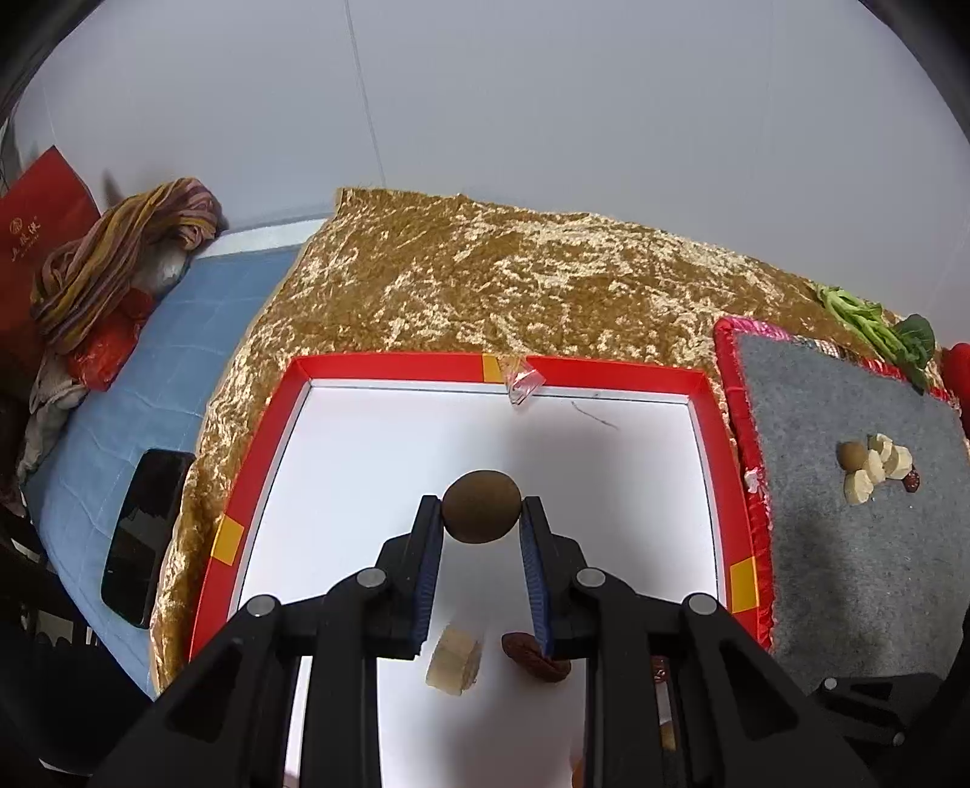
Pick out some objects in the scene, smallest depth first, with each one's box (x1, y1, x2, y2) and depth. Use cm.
- beige cylindrical piece: [426, 624, 482, 696]; 11.5 cm
- dried red date: [501, 632, 571, 683]; 12.9 cm
- white tray with red rim: [191, 353, 757, 788]; 19.0 cm
- clear plastic piece: [497, 355, 546, 406]; 19.8 cm
- gold velvet cloth: [150, 188, 874, 687]; 29.1 cm

